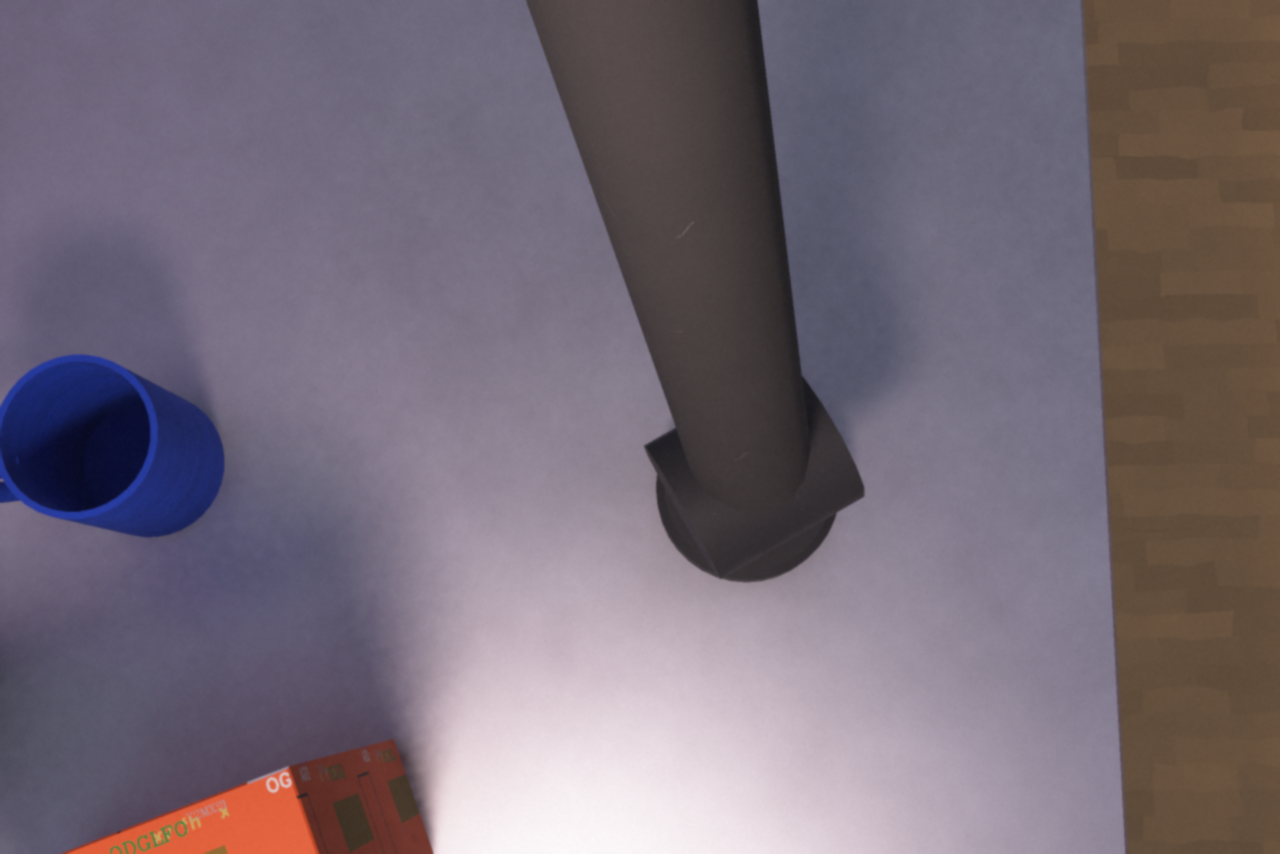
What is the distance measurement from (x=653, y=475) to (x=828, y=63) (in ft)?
0.727

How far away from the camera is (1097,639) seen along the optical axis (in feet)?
2.604

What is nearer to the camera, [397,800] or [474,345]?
[397,800]

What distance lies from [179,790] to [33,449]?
175 millimetres

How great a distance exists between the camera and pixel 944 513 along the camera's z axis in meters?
0.804

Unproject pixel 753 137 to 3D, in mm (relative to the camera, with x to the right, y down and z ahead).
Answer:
(27, -70, 408)

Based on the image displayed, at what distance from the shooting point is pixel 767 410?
22.62 inches

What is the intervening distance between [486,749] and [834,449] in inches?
9.27

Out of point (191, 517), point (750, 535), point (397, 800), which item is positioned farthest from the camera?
point (191, 517)

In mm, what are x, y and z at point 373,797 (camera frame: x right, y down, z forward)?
(-110, 154, 703)

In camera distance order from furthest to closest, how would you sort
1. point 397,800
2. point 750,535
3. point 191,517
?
point 191,517
point 397,800
point 750,535

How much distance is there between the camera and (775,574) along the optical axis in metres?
0.771

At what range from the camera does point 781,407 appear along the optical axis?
584 millimetres

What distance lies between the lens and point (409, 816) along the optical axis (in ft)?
2.504

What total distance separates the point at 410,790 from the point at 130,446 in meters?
0.213

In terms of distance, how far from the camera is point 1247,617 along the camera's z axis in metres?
1.688

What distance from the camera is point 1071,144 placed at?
2.712 feet

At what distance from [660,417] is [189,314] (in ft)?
0.772

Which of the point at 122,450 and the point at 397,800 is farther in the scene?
the point at 122,450

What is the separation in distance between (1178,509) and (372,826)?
3.985ft

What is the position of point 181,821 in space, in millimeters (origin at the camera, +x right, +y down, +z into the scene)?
(-158, 136, 583)

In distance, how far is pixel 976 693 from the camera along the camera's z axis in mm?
792

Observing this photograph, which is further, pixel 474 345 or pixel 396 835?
pixel 474 345
